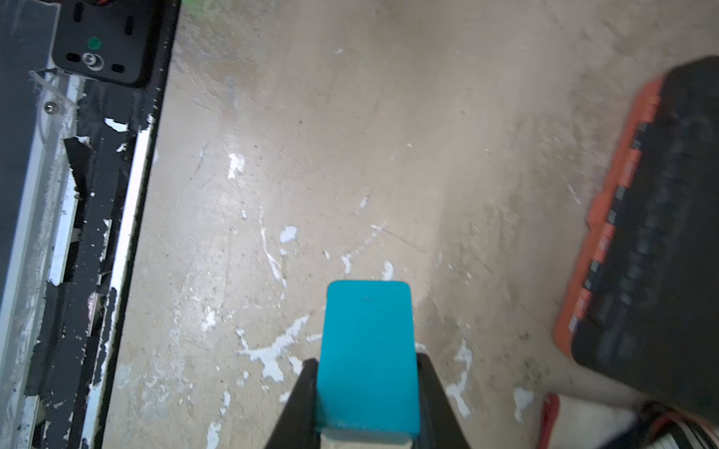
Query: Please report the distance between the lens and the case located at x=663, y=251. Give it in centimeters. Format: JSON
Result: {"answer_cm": 21.8}
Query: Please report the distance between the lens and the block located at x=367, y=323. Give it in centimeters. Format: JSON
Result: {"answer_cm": 8.8}
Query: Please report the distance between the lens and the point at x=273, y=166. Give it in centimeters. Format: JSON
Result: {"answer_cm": 24.7}
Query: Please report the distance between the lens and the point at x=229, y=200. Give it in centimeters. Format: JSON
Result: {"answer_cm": 24.5}
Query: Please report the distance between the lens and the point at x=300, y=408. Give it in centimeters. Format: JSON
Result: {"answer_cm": 7.2}
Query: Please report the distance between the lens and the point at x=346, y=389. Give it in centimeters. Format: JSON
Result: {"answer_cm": 7.8}
